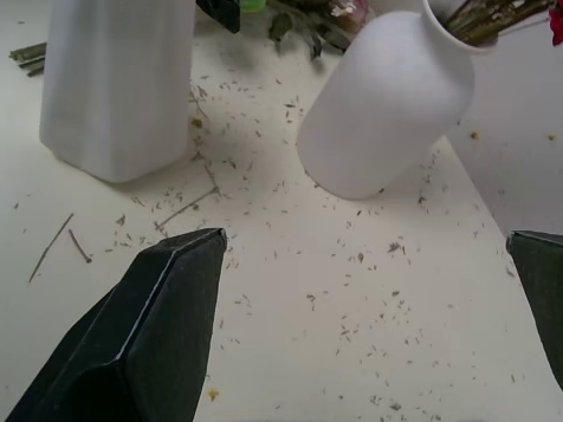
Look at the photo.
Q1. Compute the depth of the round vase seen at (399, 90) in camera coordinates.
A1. 24.5 cm.

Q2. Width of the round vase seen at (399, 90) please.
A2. 7.2 cm.

